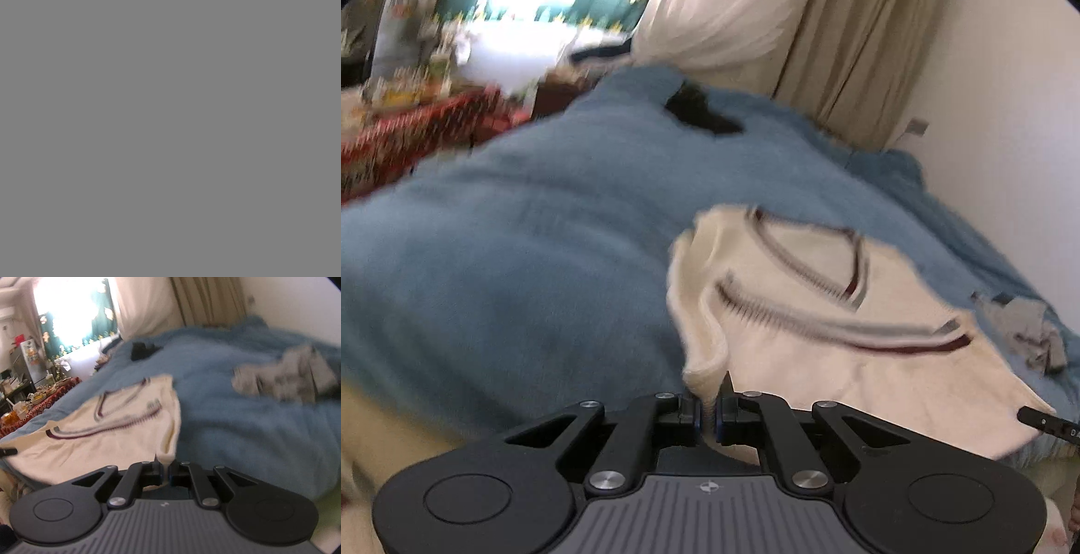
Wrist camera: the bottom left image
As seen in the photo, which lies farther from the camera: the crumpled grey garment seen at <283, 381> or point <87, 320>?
point <87, 320>
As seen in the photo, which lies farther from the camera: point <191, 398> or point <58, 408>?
point <58, 408>
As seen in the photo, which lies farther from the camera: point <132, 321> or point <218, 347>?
point <132, 321>
